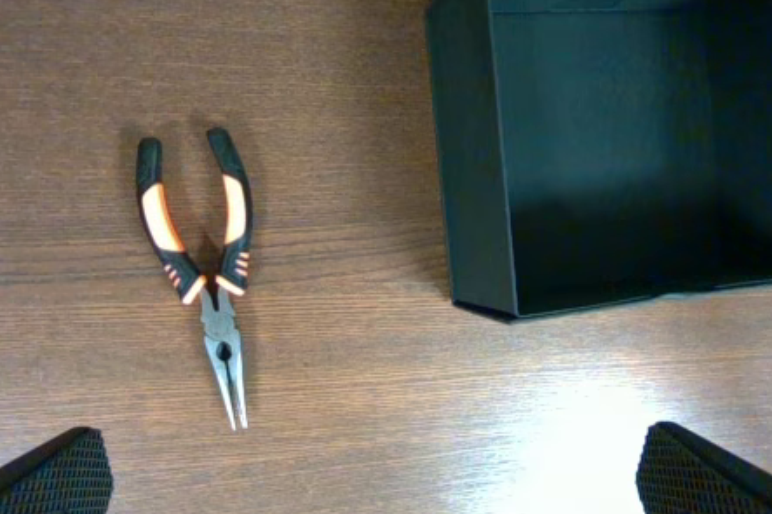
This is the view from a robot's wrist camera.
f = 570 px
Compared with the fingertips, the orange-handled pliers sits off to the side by 10 cm left.
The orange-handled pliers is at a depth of 30 cm.
